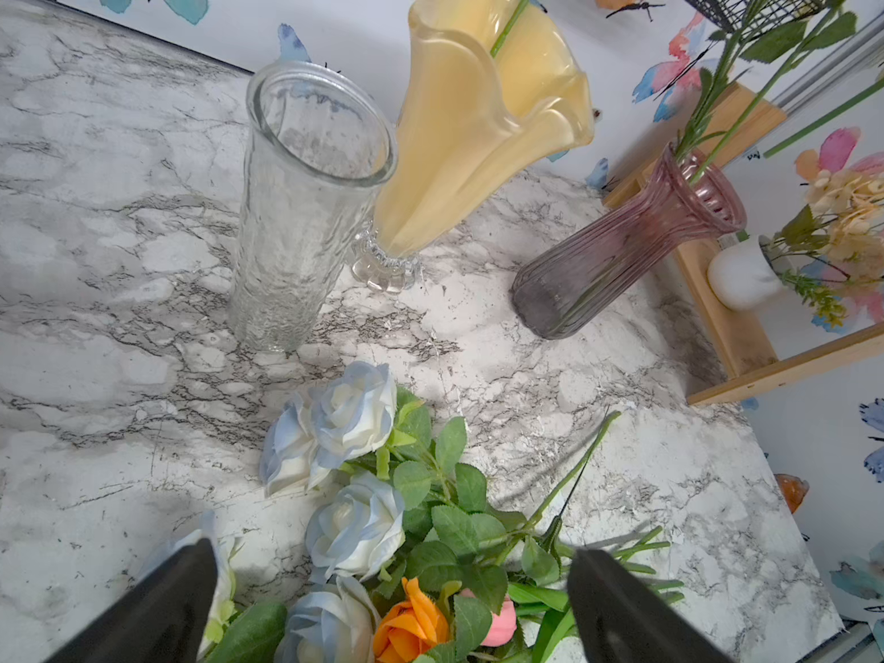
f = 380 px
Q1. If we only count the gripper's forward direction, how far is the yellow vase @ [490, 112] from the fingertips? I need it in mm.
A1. 189

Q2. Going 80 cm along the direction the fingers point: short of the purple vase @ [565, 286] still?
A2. no

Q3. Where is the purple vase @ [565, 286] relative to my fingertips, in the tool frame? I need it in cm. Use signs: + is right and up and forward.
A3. +19.0, -4.4, +33.8

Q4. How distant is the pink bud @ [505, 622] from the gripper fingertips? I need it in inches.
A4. 8.0

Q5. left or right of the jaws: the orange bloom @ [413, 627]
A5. right

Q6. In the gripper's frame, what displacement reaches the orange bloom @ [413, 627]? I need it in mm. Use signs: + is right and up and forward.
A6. +13, -135, +61

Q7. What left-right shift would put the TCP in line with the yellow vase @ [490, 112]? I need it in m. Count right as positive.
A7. +0.057

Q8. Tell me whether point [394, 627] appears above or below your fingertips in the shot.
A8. below

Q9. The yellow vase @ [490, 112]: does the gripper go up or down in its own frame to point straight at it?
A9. up

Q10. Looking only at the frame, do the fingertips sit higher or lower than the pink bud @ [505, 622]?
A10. higher

